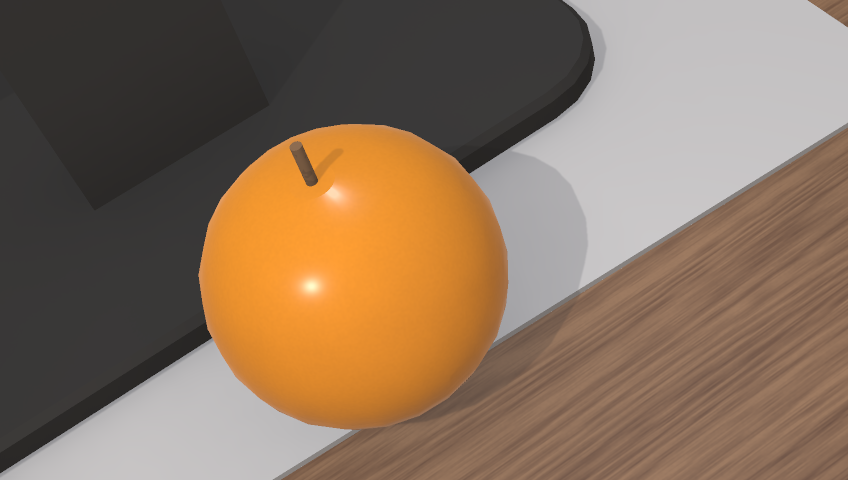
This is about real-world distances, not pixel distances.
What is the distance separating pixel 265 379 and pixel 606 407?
7.4 cm

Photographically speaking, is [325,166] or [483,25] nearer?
[325,166]

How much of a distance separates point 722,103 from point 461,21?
3.00 inches

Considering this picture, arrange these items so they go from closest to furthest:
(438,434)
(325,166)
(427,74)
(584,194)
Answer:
(325,166)
(438,434)
(584,194)
(427,74)

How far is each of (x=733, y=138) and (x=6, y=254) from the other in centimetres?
19.0

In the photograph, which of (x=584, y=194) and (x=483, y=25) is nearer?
(x=584, y=194)

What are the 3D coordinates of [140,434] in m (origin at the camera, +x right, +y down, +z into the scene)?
(-0.067, 0.046, 0.287)

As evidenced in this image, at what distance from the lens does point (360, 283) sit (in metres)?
0.230

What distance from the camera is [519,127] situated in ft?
1.025

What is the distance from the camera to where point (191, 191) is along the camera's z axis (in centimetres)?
32.1

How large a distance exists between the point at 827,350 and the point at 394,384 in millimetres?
94

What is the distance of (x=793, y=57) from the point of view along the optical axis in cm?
31.4

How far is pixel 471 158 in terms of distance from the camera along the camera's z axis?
310 millimetres

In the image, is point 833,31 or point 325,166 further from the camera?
point 833,31

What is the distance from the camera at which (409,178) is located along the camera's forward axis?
0.240m

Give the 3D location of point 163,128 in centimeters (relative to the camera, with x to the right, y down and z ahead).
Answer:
(-6.9, -2.9, 32.2)

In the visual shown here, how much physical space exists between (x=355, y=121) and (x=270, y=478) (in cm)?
10.1

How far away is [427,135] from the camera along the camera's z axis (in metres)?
0.314

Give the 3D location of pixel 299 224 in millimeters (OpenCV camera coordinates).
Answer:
(-24, -3, 234)

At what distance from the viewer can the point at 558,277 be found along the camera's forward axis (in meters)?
0.287

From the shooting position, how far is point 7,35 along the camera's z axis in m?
0.284

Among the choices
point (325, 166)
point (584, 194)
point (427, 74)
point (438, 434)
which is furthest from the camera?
point (427, 74)

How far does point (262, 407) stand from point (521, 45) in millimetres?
119
